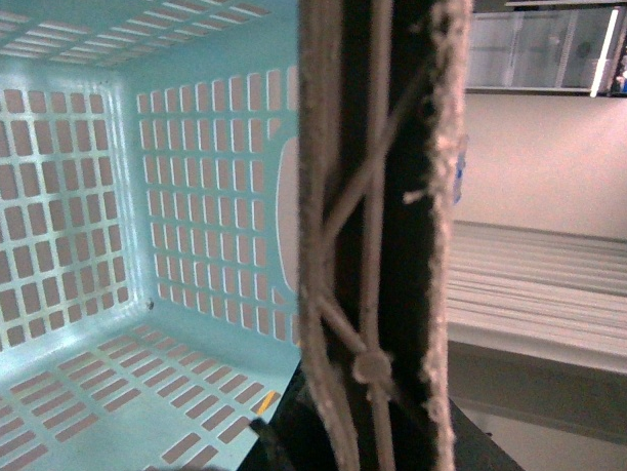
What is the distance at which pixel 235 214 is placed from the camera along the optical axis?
11.85 inches

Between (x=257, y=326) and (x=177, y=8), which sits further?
(x=257, y=326)

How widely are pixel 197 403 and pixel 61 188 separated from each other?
0.181 metres

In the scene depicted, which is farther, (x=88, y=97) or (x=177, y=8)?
(x=88, y=97)

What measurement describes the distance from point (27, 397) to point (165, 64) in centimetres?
24.6

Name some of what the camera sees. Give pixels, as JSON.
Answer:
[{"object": "dark upright strip", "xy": [391, 247]}]

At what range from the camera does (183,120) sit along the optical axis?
0.982ft

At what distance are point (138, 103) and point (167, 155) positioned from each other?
45 mm

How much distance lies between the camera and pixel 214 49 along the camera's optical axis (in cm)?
25.8

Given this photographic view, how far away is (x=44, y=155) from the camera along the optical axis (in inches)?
10.99

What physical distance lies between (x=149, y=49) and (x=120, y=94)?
0.196ft

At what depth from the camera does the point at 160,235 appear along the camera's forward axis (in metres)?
0.343

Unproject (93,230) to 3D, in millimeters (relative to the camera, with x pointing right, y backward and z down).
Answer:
(-172, -316, -4)

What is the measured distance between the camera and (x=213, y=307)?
0.334 metres

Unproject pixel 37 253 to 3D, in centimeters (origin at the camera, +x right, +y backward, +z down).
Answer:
(-19.7, -28.7, 1.3)

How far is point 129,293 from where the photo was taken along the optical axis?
35.1 cm

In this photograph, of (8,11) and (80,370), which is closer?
(8,11)

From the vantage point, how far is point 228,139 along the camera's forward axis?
0.937 feet
